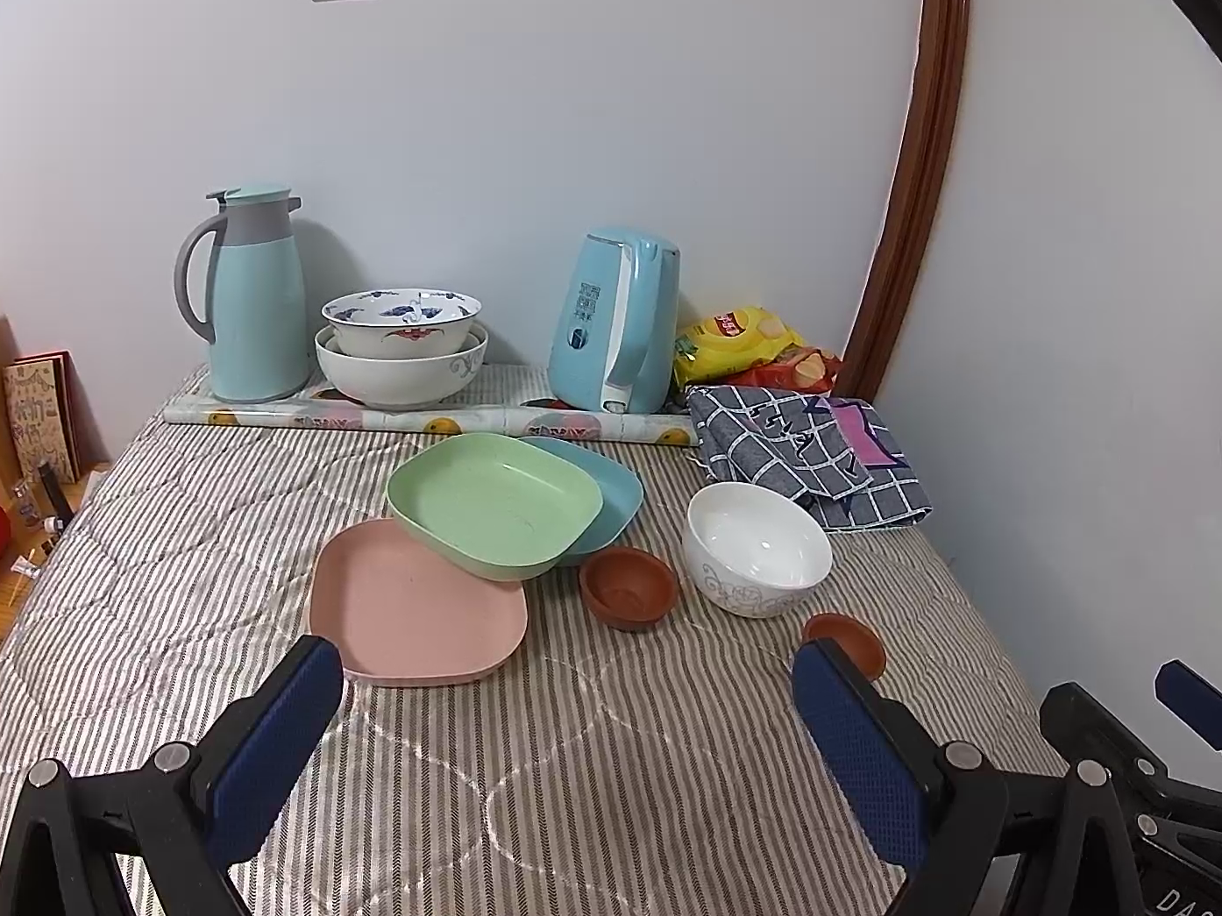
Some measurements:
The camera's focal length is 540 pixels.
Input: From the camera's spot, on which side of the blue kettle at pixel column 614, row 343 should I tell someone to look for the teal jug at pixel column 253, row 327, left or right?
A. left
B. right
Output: A. left
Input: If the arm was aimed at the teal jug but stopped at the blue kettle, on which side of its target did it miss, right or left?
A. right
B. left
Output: A. right
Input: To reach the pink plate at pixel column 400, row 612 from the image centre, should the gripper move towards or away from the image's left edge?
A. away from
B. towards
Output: B. towards
